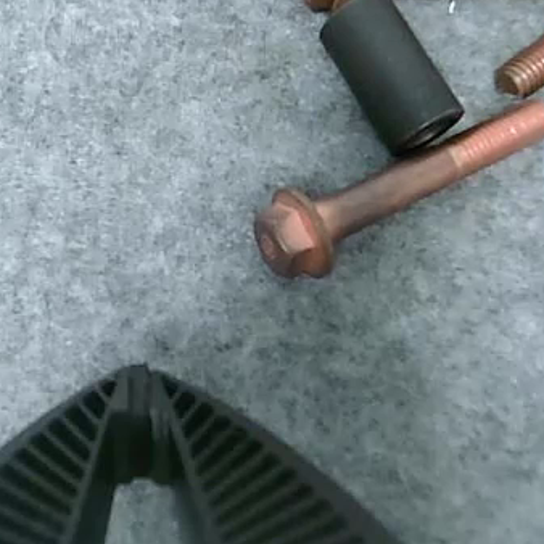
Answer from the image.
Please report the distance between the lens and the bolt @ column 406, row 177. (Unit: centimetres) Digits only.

15.8

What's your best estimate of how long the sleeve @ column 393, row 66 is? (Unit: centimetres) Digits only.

3.6

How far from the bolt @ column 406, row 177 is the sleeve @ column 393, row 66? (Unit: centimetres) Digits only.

2.5

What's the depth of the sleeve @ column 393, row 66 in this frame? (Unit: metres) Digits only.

0.159

